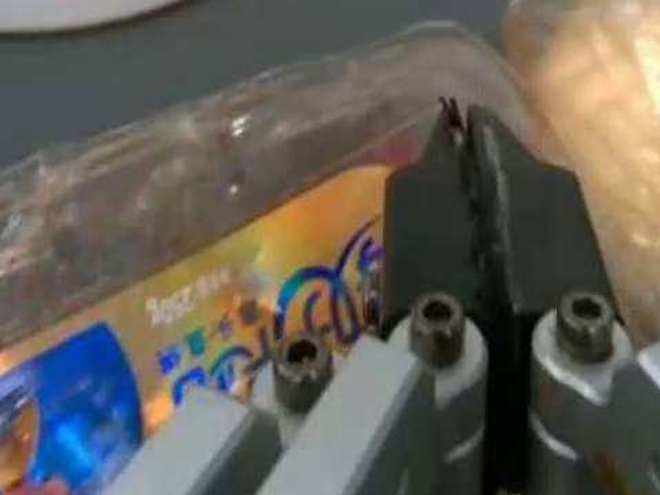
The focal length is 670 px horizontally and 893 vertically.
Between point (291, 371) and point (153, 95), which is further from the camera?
point (153, 95)

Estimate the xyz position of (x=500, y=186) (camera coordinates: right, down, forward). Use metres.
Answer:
(0.028, -0.008, 0.109)

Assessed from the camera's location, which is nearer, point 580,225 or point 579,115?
point 580,225

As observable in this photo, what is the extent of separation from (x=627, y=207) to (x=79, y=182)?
0.390 ft

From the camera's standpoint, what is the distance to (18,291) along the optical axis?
12.5cm

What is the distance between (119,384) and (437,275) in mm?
58

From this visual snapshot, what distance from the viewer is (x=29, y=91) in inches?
7.75

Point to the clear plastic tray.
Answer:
[91, 277]

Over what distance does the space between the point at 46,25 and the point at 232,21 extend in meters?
0.05

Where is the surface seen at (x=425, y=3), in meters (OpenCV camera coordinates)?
(0.033, -0.064, 0.228)

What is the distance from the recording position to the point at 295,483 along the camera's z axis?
0.07 meters

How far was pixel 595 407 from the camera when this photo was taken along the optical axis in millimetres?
83

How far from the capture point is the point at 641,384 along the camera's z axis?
0.07m

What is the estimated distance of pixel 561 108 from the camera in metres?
0.16

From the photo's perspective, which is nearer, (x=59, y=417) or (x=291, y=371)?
(x=291, y=371)

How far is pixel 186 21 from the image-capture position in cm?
21.4

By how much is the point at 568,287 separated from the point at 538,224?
0.01m

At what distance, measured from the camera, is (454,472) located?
0.292 feet
